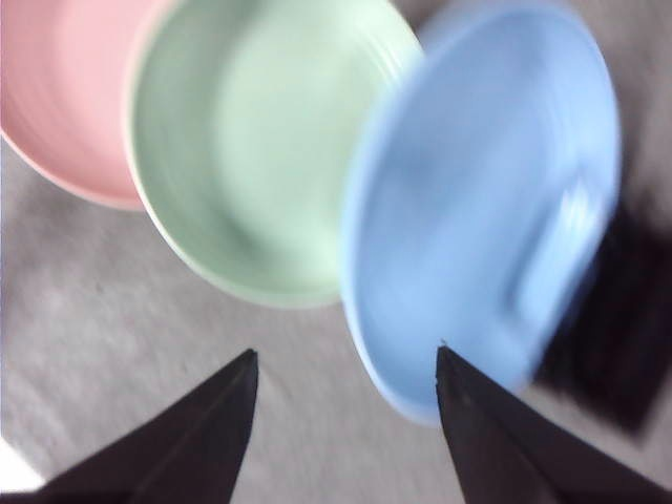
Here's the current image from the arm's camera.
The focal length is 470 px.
How far in the gripper's pointing direction does the pink plate at (x=63, y=95) lie beyond the fingertips? Use millimetres.
255 mm

Is the robot's tool lined up with the green plate at (x=267, y=142), allowing 30 mm of error? (yes/no)
no

What's the spacing between the jaw tips and the blue plate at (x=495, y=200)? Use millimetres.
165 mm

Along the gripper's forward direction, how far do the fingertips have left to the green plate at (x=267, y=142)? Use millimetres.
199 mm

